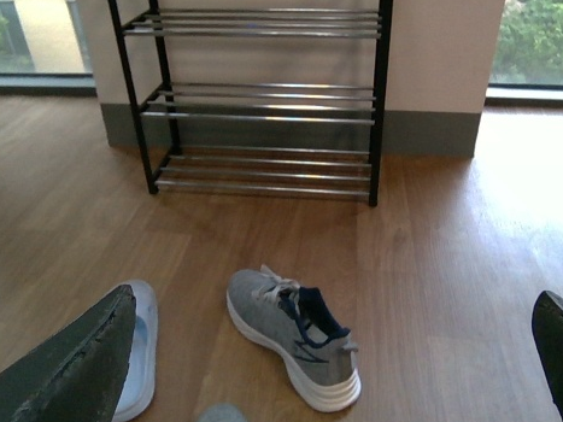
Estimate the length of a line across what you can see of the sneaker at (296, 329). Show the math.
Actual size ≈ 24.2 cm
Edges: (241, 270), (359, 395)
Size in the image = √((359 - 241)² + (395 - 270)²) = 172 px
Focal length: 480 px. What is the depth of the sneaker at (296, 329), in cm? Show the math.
Distance = focal length × actual size / size in the image = 480 × 24.2 / 172 = 67.5 cm
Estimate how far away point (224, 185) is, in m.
1.089
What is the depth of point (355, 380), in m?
0.622
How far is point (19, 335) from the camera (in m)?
0.738
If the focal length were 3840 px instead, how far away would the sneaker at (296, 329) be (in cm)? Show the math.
Distance = focal length × actual size / size in the image = 3840 × 24.2 / 172 = 540.3 cm
